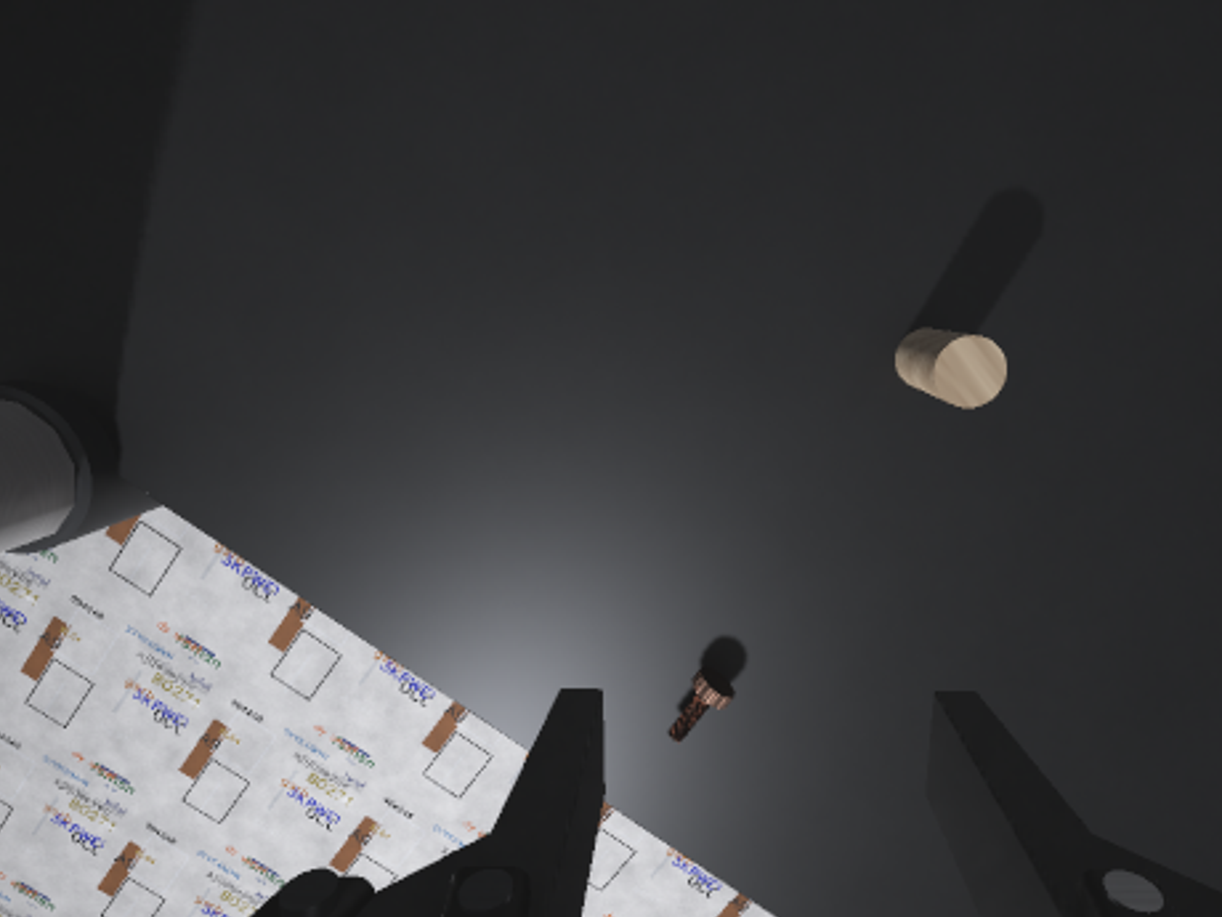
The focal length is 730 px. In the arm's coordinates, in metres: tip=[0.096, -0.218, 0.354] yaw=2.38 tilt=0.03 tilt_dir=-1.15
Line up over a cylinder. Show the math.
Cylinder: at (952, 365)
Spot straight below the gripper: (730, 416)
Error right in the picture ≈ 0.091 m
Error up in the picture ≈ 0.034 m
Picture right, in the arm's axes = (cos(yaw), sin(yaw)) = (cos(2.38), sin(2.38)) = (-0.724, 0.690)
Picture up, in the arm's axes = (-sin(yaw), cos(yaw)) = (-0.690, -0.724)
Move = error right × picture right + error up × picture up = 0.091 × (-0.724, 0.690) + 0.034 × (-0.690, -0.724) = (-0.089, 0.038) m
New position = tip + move = (0.096, -0.218) + (-0.089, 0.038) = (0.007, -0.180) m
Distance to move = √((-0.089)² + 0.038²) = 0.097 m
Lined up before the move (within 0.02 m)? 0.097 ≥ 0.02, so no
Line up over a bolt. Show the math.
Bolt: at (707, 692)
Spot straight below the gripper: (730, 416)
Error right in the picture ≈ -0.011 m
Error up in the picture ≈ -0.145 m
Picture right, in the arm's axes = (cos(yaw), sin(yaw)) = (cos(2.38), sin(2.38)) = (-0.724, 0.690)
Picture up, in the arm's axes = (-sin(yaw), cos(yaw)) = (-0.690, -0.724)
Move = error right × picture right + error up × picture up = -0.011 × (-0.724, 0.690) + (-0.145) × (-0.690, -0.724) = (0.108, 0.097) m
New position = tip + move = (0.096, -0.218) + (0.108, 0.097) = (0.204, -0.121) m
Distance to move = √(0.108² + 0.097²) = 0.145 m
Lined up before the move (within 0.02 m)? 0.145 ≥ 0.02, so no
